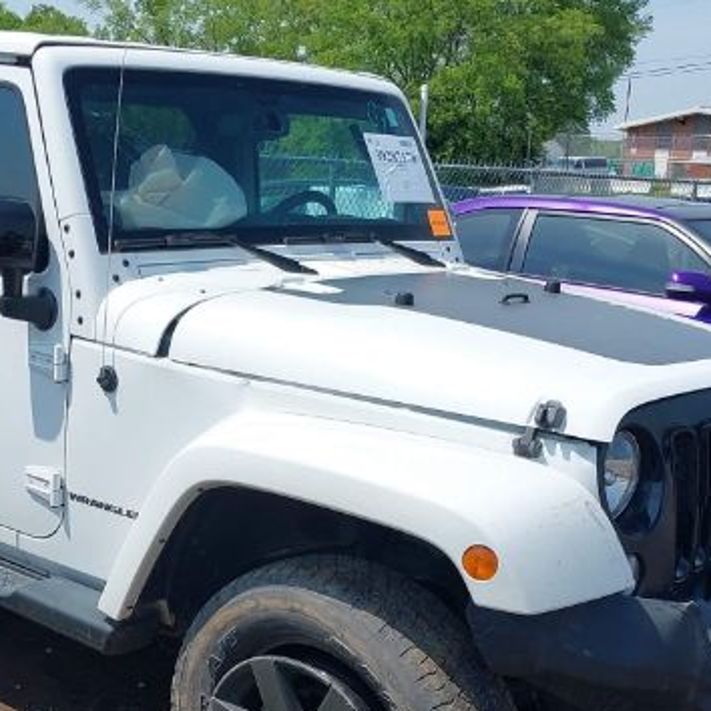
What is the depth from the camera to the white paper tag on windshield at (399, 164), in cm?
502.3
